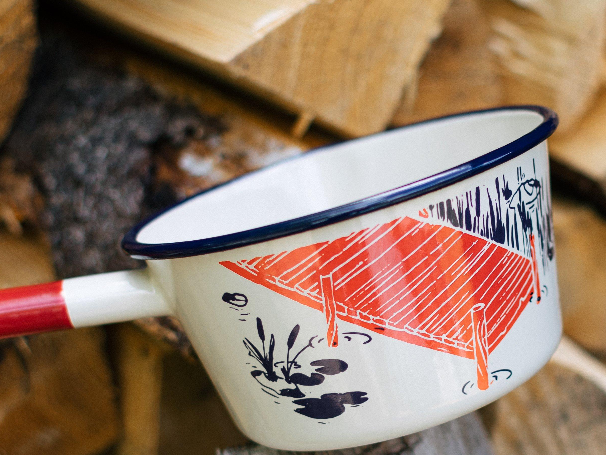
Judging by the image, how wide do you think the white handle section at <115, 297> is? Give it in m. 0.018 metres
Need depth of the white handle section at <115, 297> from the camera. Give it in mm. 432 millimetres
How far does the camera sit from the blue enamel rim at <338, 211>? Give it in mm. 390 millimetres
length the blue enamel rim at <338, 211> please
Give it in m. 0.151 metres
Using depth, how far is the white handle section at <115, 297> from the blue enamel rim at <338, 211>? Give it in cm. 9.9 centimetres
